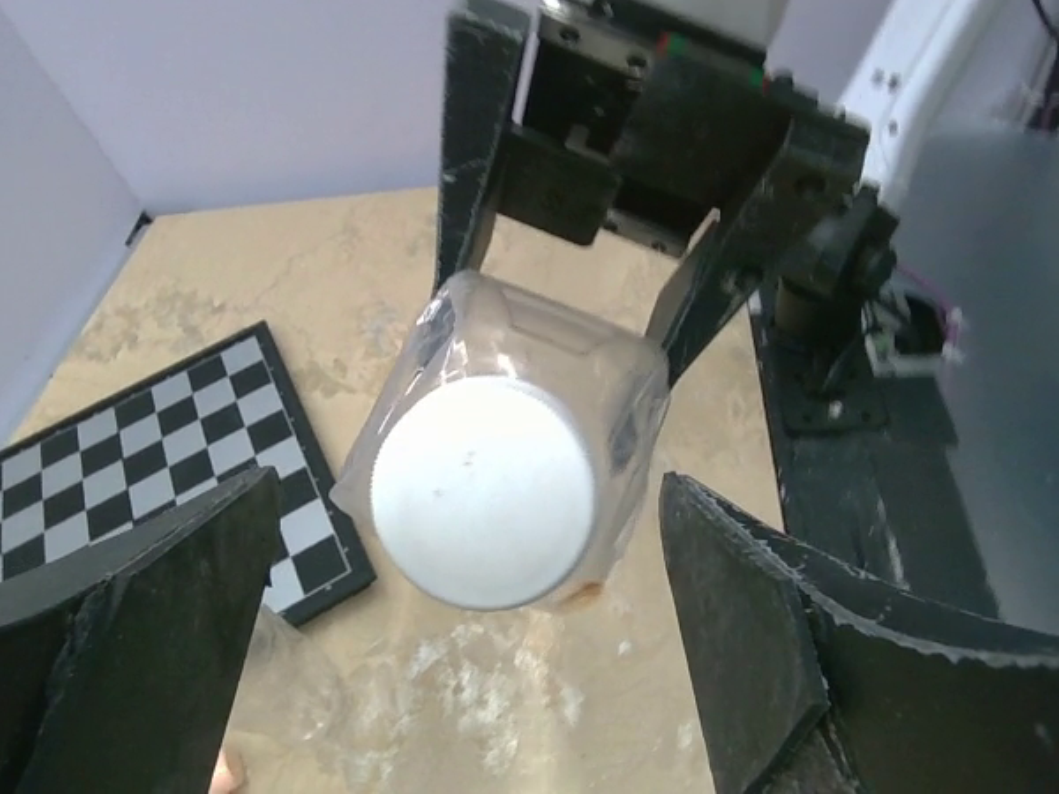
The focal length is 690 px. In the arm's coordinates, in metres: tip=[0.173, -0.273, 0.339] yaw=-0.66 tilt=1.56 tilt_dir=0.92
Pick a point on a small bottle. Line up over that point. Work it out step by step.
Small bottle: pixel (500, 459)
Where the gripper would land: (617, 788)
Offset right in the picture ≈ 0.014 m, after correcting for the viewing angle (in raw pixels, the point is left of the landing spot)
Offset up in the picture ≈ -0.015 m, after correcting for the viewing angle (in raw pixels, the point is above the landing spot)
Picture right, in the arm's axes = (cos(yaw), sin(yaw)) = (cos(-0.66), sin(-0.66)) = (0.790, -0.613)
Picture up, in the arm's axes = (-sin(yaw), cos(yaw)) = (0.613, 0.790)
Move = offset right × picture right + offset up × picture up = 0.014 × (0.790, -0.613) + (-0.015) × (0.613, 0.790) = (0.002, -0.020) m
Target = tip + move = (0.173, -0.273) + (0.002, -0.020) = (0.175, -0.293) m
Distance to move = √(0.002² + (-0.020)²) = 0.02010 m
Lined up already (within 0.02 m)? 0.02010 ≥ 0.02, so no
